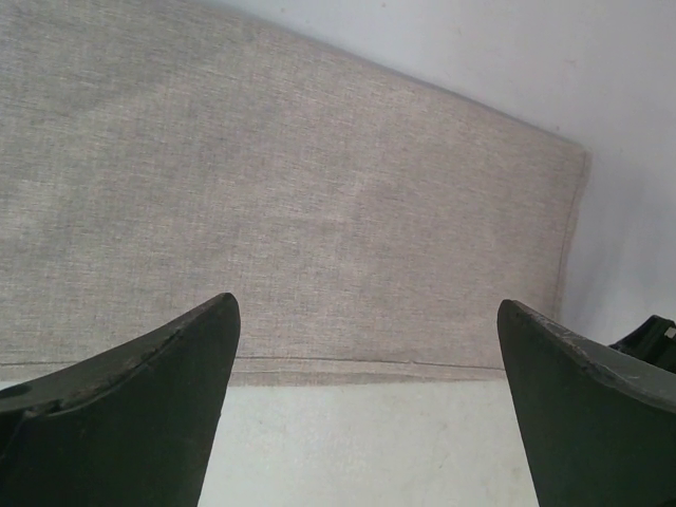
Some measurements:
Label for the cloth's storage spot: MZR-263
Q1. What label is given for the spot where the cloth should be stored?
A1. The cloth's storage spot is labelled MZR-263.

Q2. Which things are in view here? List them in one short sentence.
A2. A grey-brown cloth on a pale surface, two dark gripper fingers and a small black object at the right edge are in view.

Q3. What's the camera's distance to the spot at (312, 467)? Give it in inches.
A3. The spot at (312, 467) sits about 13.9 inches away.

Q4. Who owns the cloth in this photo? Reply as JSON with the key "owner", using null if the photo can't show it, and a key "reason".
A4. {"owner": null, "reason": "The photo can't show who owns the cloth."}

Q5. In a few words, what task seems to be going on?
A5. Handling a cloth, perhaps to fold it

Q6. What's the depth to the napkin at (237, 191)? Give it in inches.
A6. Depth: 12.6 inches.

